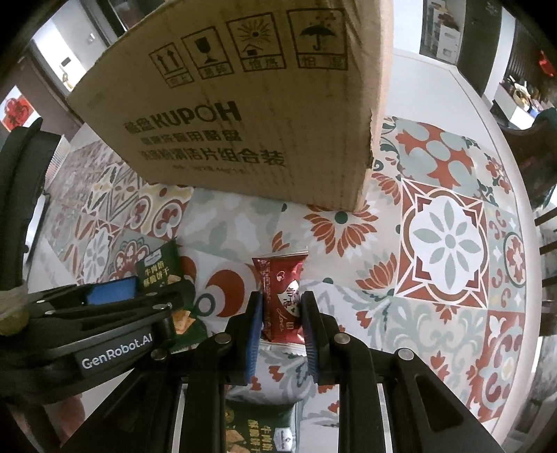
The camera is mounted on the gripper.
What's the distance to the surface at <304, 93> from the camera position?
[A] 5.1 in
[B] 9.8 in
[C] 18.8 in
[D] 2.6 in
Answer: D
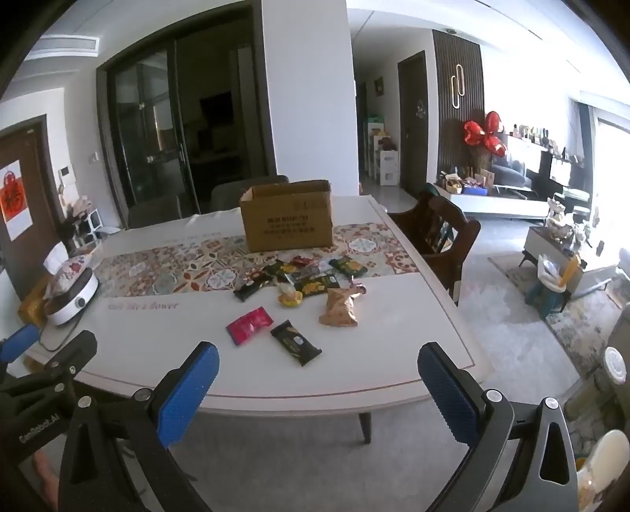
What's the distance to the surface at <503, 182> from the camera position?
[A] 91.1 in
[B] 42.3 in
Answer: A
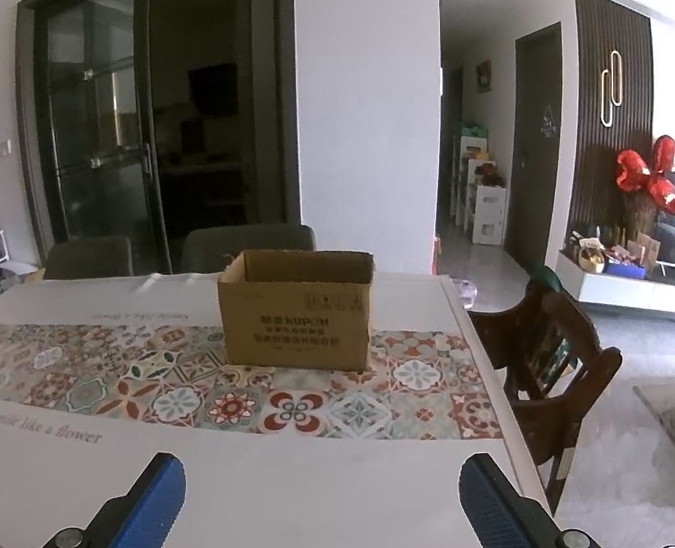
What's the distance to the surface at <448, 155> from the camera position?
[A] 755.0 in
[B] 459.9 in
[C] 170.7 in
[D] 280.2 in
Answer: C
